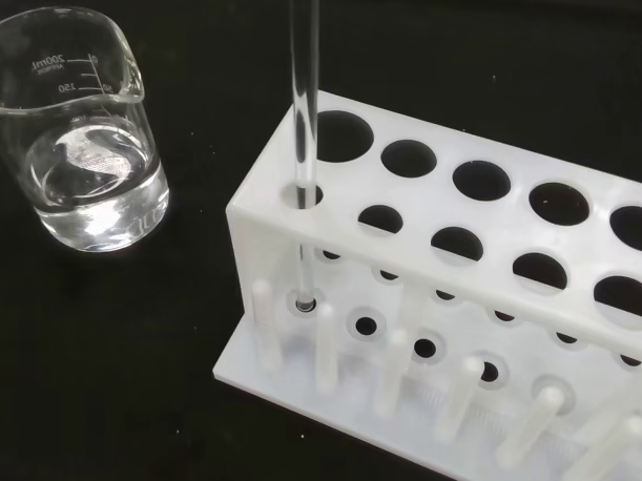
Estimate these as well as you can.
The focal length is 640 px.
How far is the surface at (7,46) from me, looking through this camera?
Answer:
Roughly 28.1cm.
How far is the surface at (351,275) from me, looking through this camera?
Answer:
Roughly 31.1cm.
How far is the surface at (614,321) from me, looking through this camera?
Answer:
Roughly 20.3cm.
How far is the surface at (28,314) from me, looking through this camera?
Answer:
Roughly 30.5cm.
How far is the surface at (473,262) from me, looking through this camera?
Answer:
Roughly 21.7cm.
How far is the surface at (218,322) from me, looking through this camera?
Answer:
Roughly 30.3cm.
